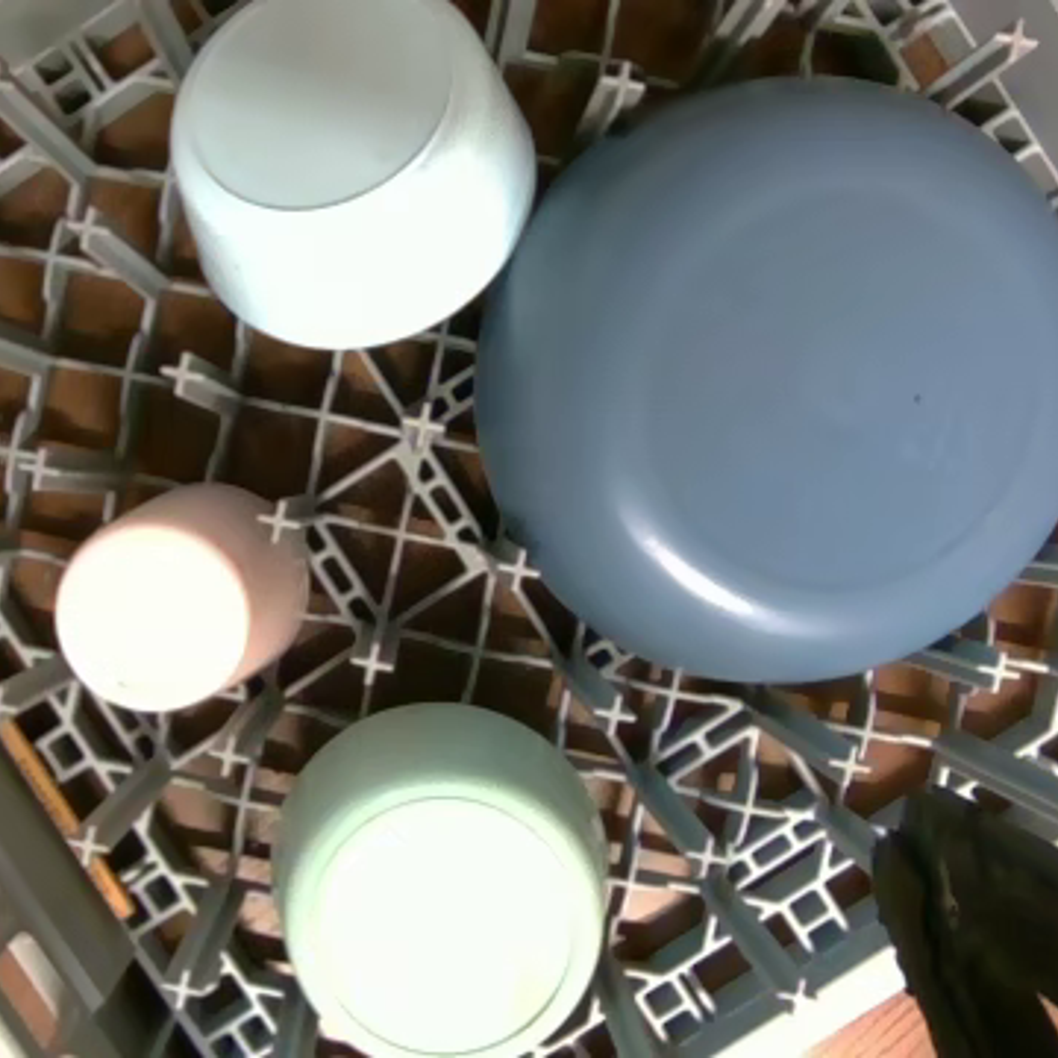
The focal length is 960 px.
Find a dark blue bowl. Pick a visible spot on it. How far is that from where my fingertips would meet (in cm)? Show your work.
Where the fingertips would meet: pixel (397, 875), depth: about 9.5 cm
Dark blue bowl: pixel (792, 368), depth: about 27.3 cm
Forward = object depth - fingertip depth = 27.3 - 9.5 = 17.8 cm
Right of the fingertips: about 11.3 cm
Down from the fingertips: about -8.0 cm
Distance = sqrt(forward^2 + right^2 + down^2) = sqrt(17.8^2 + 11.3^2 + (-8.0)^2) = 22.6 cm
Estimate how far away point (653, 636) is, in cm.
29.8
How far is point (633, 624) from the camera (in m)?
0.299
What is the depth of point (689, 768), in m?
0.368
